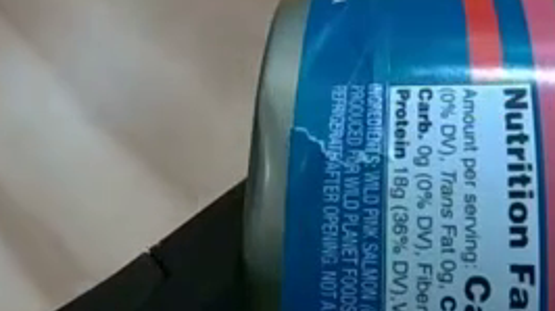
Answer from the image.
For this image, determine the depth of the can @ (460, 226). Tell me briefly.
Answer:
6.9 centimetres from the camera.
Can you tell how far the spot at pixel (387, 167) is from the camera? Tell me briefly.
Answer:
Approximately 7.2 centimetres.
Seen from the camera, which is farther off, the spot at pixel (491, 88) or the spot at pixel (163, 61)? Answer in a sentence.
Answer:
My answer is the spot at pixel (163, 61).
Quick one: depth of the spot at pixel (301, 184)? Answer in a sentence.
Answer:
It's 7.4 centimetres away.
How far from the camera would you say the spot at pixel (453, 167) is? Answer in a sentence.
Answer:
I'd estimate 7.0 centimetres.
Checking: how far is the spot at pixel (453, 71) from my camera right now? Answer in a sentence.
Answer:
I'd estimate 7.5 centimetres.
